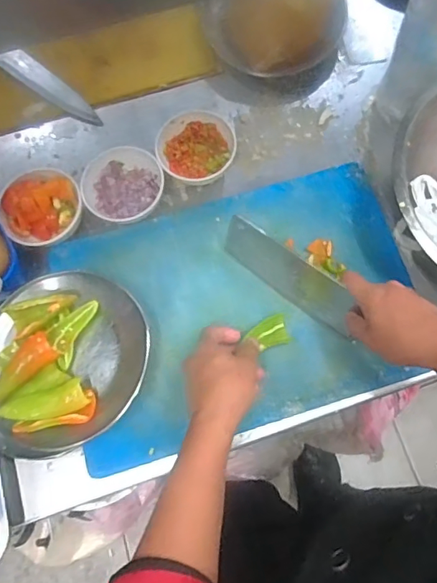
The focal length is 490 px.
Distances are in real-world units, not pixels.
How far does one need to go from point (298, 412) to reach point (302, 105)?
1.454 feet

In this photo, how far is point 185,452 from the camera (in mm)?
446

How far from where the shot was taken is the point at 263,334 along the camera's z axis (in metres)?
0.609

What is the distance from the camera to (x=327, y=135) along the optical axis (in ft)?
2.294

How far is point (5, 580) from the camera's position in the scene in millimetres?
1339

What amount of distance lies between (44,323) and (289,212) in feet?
1.111

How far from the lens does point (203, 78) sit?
2.402 feet

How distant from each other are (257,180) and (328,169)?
10.2cm

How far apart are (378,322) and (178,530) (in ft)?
0.867

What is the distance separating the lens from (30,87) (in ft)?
2.407

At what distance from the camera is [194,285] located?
640 millimetres

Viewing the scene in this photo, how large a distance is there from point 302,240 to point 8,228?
38.6 cm

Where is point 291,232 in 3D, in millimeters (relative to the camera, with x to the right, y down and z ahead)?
(97, -79, 635)

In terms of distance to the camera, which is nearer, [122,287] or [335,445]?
[122,287]

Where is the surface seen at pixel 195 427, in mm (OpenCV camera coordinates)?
(-20, 124, 459)

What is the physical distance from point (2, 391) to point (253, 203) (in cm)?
38.0

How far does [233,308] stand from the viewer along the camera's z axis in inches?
24.85

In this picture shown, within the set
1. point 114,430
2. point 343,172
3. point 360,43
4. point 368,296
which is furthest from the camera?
point 360,43

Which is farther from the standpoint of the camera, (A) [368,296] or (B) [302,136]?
(B) [302,136]

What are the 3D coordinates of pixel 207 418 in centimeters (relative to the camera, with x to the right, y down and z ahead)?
(-0.9, 11.7, 46.2)

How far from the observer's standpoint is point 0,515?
0.568 m

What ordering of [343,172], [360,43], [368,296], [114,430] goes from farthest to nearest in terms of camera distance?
[360,43] > [343,172] > [114,430] > [368,296]

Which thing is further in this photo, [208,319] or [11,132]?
[11,132]
